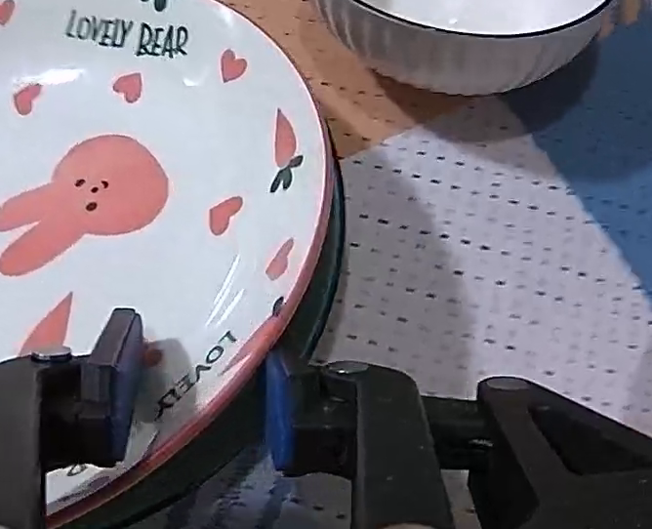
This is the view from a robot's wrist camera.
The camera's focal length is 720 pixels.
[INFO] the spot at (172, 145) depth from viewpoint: 19.1 centimetres
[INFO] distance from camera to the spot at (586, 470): 8.2 centimetres
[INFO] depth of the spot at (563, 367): 21.2 centimetres
